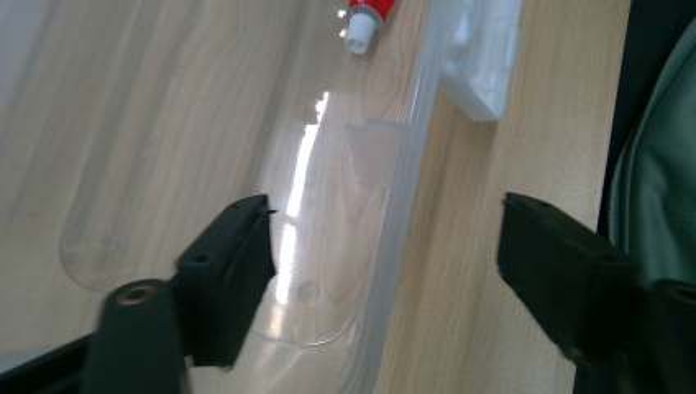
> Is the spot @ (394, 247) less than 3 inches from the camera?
no
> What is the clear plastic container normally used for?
It is normally used for holding or storing things.
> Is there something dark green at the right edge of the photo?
Yes, there is a dark green item at the right edge.
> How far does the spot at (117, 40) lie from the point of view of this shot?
About 8.8 inches.
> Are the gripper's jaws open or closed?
The gripper's jaws are open, with a gap between them.
